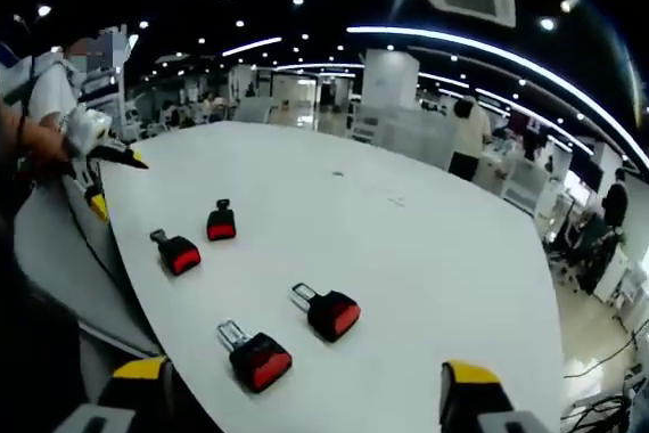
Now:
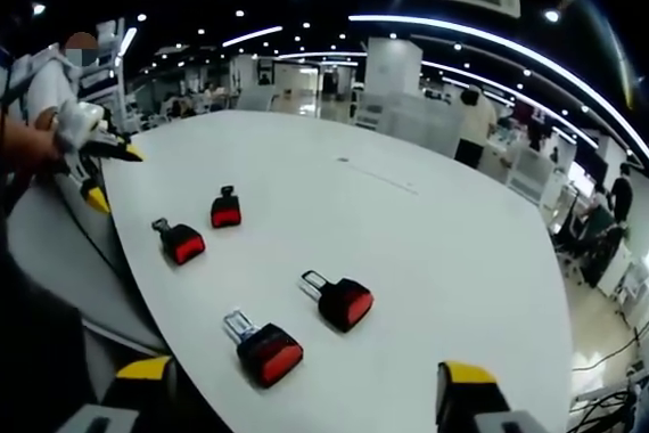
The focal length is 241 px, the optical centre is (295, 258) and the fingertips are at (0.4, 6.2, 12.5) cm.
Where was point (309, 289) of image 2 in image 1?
[299, 301]
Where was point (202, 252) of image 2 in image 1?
[197, 264]
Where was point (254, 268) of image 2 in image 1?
[247, 280]
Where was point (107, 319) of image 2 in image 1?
[106, 324]
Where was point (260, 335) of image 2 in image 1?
[251, 343]
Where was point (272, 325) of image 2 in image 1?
[263, 334]
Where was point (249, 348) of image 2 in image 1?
[241, 355]
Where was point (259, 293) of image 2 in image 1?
[251, 304]
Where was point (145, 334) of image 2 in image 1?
[142, 341]
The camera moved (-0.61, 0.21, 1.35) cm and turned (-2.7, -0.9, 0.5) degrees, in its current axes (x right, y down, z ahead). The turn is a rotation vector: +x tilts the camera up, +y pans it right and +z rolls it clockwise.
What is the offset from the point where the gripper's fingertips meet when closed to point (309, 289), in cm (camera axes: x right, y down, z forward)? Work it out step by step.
In image 1: (299, 301)
Lens distortion: small
With the camera's turn undone = (299, 301) rotated by (2.7, 0.9, -0.5) degrees = (303, 289)
Shift in x = 303 - 309 = -6 px, too small to triangulate
Depth by eye: about 29.1 cm
Right of the camera: about 1.7 cm
Down from the camera: about 3.9 cm
From the fingertips = (right, down, depth) - fingertips = (1.7, 3.9, 29.1) - (0.4, 6.2, 12.5) = (1.3, -2.3, 16.6) cm
Between the fingers? no
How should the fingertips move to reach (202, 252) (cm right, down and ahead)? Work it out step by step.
In image 1: (197, 264)
Lens distortion: small
With the camera's turn undone = (197, 264) rotated by (2.7, 0.9, -0.5) degrees = (201, 253)
Shift in x = 201 - 202 = -1 px, too small to triangulate
Depth by eye: about 33.8 cm
Right of the camera: about -13.8 cm
Down from the camera: about -0.9 cm
From the fingertips = (right, down, depth) - fingertips = (-13.8, -0.9, 33.8) - (0.4, 6.2, 12.5) = (-14.2, -7.1, 21.3) cm
Between the fingers? no
